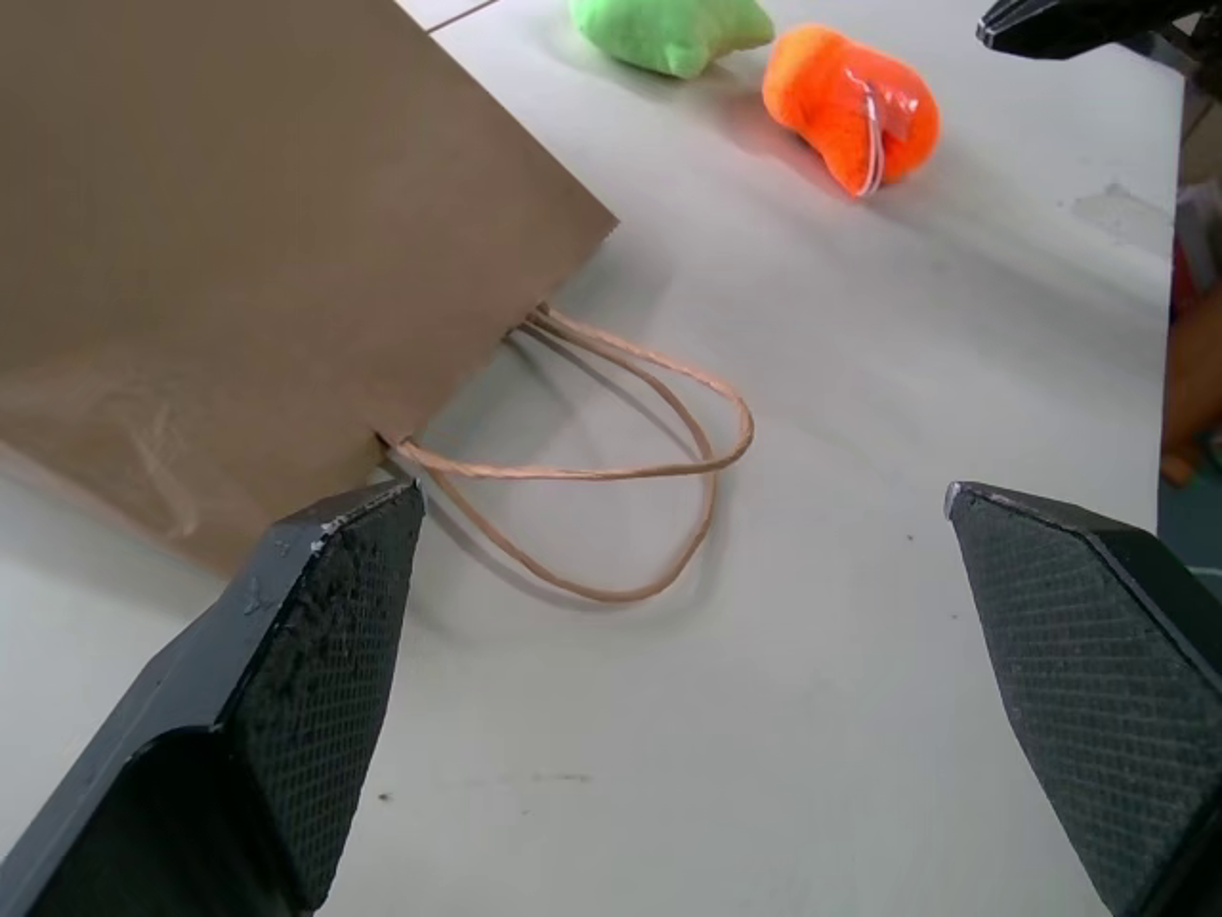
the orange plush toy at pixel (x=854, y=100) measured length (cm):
9.0
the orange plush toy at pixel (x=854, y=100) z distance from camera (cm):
35.3
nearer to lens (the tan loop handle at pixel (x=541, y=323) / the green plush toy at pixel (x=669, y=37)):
tan loop handle
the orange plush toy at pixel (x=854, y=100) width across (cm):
5.6
